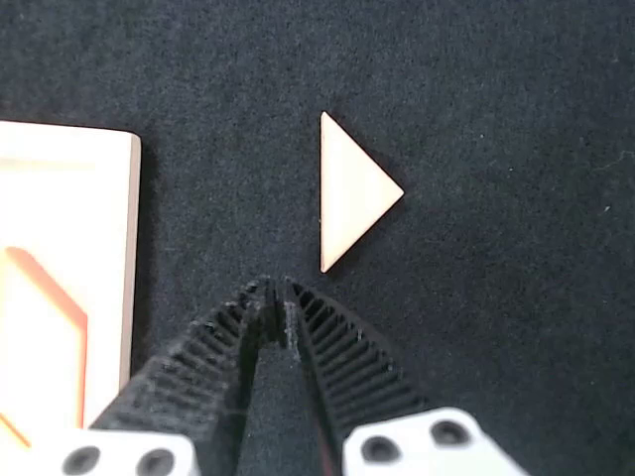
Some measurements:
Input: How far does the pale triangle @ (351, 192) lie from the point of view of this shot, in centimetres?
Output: The camera is separated from the pale triangle @ (351, 192) by 14.1 cm.
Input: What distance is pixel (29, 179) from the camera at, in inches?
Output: The estimated depth of pixel (29, 179) from the camera is 5.7 in.
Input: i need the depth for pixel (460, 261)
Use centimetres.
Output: The z-distance from the camera to pixel (460, 261) is 15.0 cm.
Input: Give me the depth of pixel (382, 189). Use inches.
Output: Seen from the camera, pixel (382, 189) lies at a depth of 5.6 in.
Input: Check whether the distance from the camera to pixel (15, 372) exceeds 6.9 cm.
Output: yes
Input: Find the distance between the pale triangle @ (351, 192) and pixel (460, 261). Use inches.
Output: The segment joining the pale triangle @ (351, 192) and pixel (460, 261) has a length of 1.7 in.
